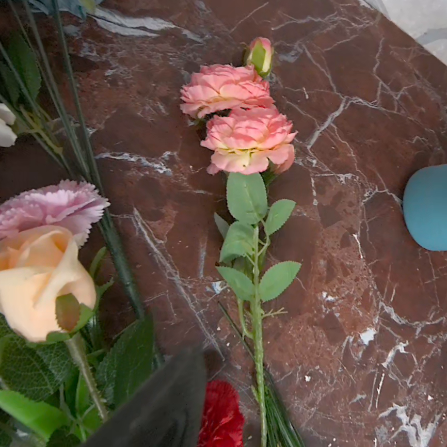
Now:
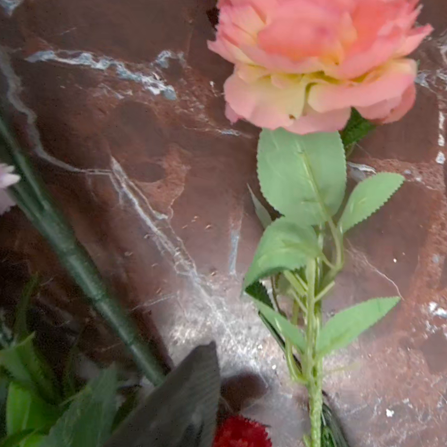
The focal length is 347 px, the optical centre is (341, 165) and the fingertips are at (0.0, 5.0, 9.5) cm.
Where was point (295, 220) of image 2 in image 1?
[243, 223]
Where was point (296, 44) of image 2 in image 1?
[246, 135]
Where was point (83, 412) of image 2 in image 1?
[125, 344]
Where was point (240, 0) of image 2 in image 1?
[220, 122]
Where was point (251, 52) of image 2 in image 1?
[226, 141]
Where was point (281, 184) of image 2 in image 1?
[236, 203]
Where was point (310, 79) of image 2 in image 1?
[251, 150]
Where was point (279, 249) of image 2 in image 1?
[235, 241]
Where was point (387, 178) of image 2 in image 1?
[288, 203]
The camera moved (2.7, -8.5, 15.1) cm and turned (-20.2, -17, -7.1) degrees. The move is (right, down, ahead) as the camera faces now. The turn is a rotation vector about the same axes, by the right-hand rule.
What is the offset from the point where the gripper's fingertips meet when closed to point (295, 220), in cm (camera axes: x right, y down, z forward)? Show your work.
Same point in image 1: (243, 223)
Lens distortion: small
Corrected for the turn = (243, 223) rotated by (20.2, 17, 7.1) degrees = (350, 93)
Shift in y = 93 − 220 = -127 px
Pixels from centre = 93 − 165 = -72 px
Depth = (focal length × move down − pixels from centre × move ahead) / shift = (347 × (-8.5) − (-72) × 15.1) / (-127) = (-2949.5 − (-1087.2)) / (-127) = -1862.3 / (-127) = 14.7 cm
Right of the camera = (x − centre x) × depth / focal length = (295 − 341) × 14.7 / 347 = -1.9 cm
Down from the camera = (y − centre y) × depth / focal length = (220 − 165) × 14.7 / 347 = 2.3 cm
From the fingertips = (right, down, depth) − fingertips = (-1.9, 2.3, 14.7) − (0.0, 5.0, 9.5) = (-1.9, -2.7, 5.2) cm
Would closing now pinch that exact spot? no
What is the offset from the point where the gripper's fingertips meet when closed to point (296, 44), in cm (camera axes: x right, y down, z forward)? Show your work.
Same point in image 1: (246, 135)
Lens distortion: small
Corrected for the turn = (246, 135) rotated by (20.2, 17, 7.1) degrees = (361, -1)
Shift in x = 361 − 296 = 65 px
Pixels from centre = 361 − 341 = 20 px
Depth = (focal length × move right − pixels from centre × move ahead) / shift = (347 × 2.7 − 20 × 15.1) / 65 = (936.9 − 302) / 65 = 634.9 / 65 = 9.8 cm
Right of the camera ≈ -1.3 cm
Down from the camera ≈ -3.2 cm
From the fingertips = (right, down, depth) − fingertips = (-1.3, -3.2, 9.8) − (0.0, 5.0, 9.5) = (-1.3, -8.2, 0.3) cm
Would closing now pinch that exact spot? no
